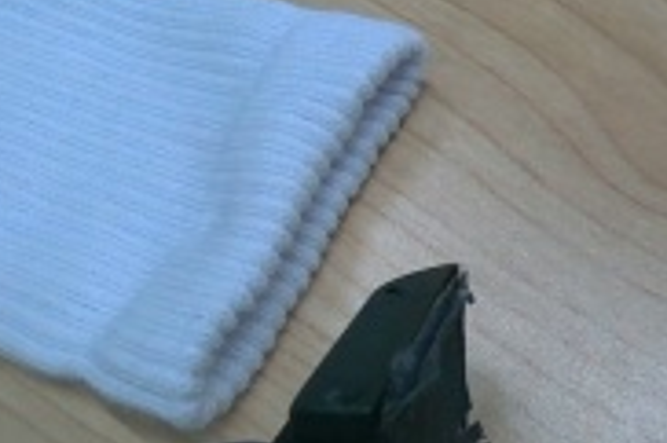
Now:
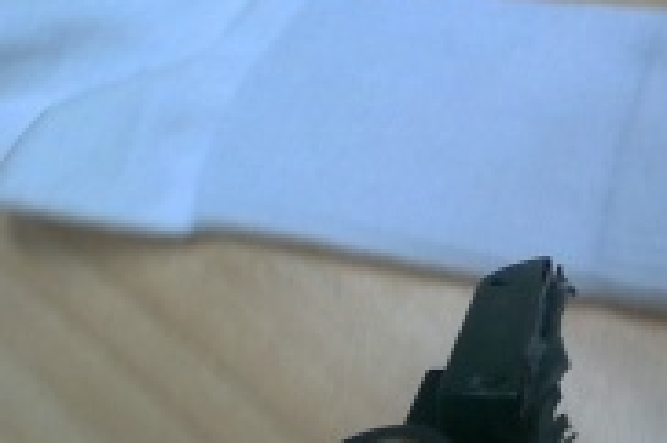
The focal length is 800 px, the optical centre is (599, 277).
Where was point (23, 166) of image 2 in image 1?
out of view
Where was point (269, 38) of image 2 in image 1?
out of view
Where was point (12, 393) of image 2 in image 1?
out of view
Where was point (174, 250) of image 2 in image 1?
out of view
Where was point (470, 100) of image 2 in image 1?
out of view
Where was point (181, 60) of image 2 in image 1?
out of view
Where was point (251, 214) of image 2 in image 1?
out of view
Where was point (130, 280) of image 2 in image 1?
out of view
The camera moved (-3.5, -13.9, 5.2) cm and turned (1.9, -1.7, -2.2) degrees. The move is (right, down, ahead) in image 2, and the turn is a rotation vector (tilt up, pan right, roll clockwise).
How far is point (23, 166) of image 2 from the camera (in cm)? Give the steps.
In image 1: out of view, so can't triangulate
Depth by eye ≈ 16.6 cm
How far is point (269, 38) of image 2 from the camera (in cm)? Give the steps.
In image 1: out of view, so can't triangulate
Depth by eye ≈ 17.6 cm
